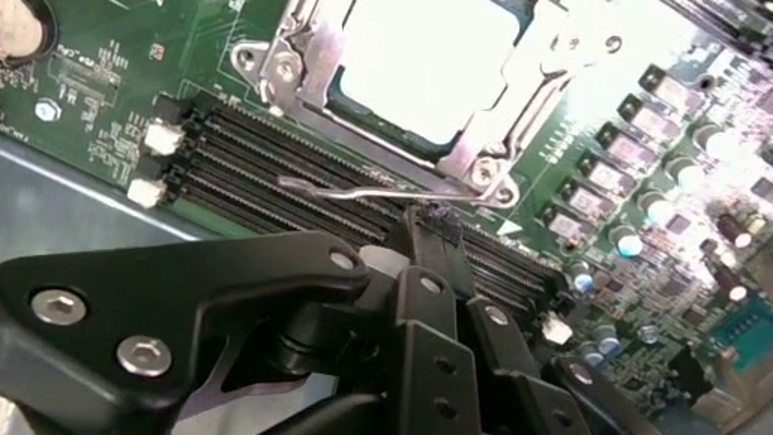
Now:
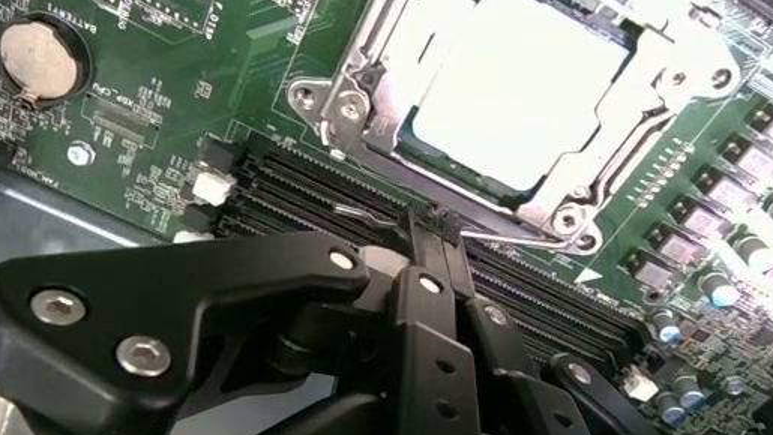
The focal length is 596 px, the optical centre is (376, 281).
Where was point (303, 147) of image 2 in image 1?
[247, 105]
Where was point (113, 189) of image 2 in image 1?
[78, 144]
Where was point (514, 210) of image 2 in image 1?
[435, 163]
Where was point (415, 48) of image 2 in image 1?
[339, 13]
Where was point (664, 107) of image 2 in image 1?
[563, 69]
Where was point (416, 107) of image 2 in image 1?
[342, 66]
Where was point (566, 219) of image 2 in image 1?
[483, 172]
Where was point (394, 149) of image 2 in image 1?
[325, 106]
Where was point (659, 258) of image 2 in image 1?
[571, 211]
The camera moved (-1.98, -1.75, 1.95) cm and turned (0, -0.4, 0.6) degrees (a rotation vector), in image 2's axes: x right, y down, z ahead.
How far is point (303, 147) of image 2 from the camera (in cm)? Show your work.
In image 1: (247, 105)
Lens distortion: small
Without the rotation = (247, 105) rotated by (0, 0.4, -0.6) degrees = (250, 107)
Shift in x = 250 − 303 = -53 px
Pixels from centre = 250 − 376 = -126 px
Depth = (focal length × move right − pixels from centre × move ahead) ÷ shift = (596 × (-1.98) − (-126) × 1.95) ÷ (-53) = (-1180.08 − (-245.7)) ÷ (-53) = -934.38 ÷ (-53) = 17.6 cm
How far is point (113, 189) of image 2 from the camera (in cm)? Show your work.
In image 1: (78, 144)
Lens distortion: small
Without the rotation = (78, 144) rotated by (0, 0.4, -0.6) degrees = (82, 148)
Shift in y = 148 − 189 = -41 px
Pixels from centre = 148 − 281 = -133 px
Depth = (focal length × move down − pixels from centre × move ahead) ÷ shift = (596 × (-1.75) − (-133) × 1.95) ÷ (-41) = (-1043 − (-259.35)) ÷ (-41) = -783.65 ÷ (-41) = 19.1 cm
